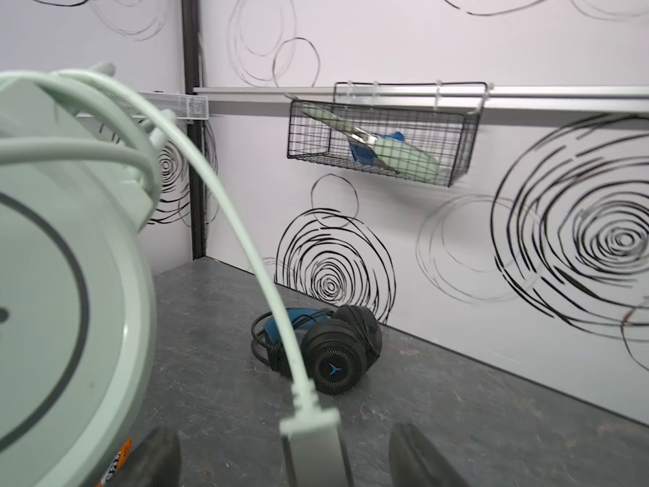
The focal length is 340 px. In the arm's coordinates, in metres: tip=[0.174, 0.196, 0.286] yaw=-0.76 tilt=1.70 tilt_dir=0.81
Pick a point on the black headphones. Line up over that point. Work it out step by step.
Black headphones: at (333, 351)
Where the gripper would land: below the picture
Gap right in the picture ~ 0.084 m
Gap up in the picture ~ 0.334 m
Picture right, in the arm's axes = (cos(yaw), sin(yaw)) = (cos(-0.76), sin(-0.76)) = (0.725, -0.689)
Picture up, in the arm's axes = (-sin(yaw), cos(yaw)) = (0.689, 0.725)
Move = gap right * picture right + gap up * picture up = 0.084 * (0.725, -0.689) + 0.334 * (0.689, 0.725) = (0.291, 0.184) m
Goal = tip + move = (0.174, 0.196) + (0.291, 0.184) = (0.465, 0.380) m
Length of the move = sqrt(0.291**2 + 0.184**2) = 0.344 m
Lined up before the move (within 0.02 m)? 0.344 >= 0.02, so no
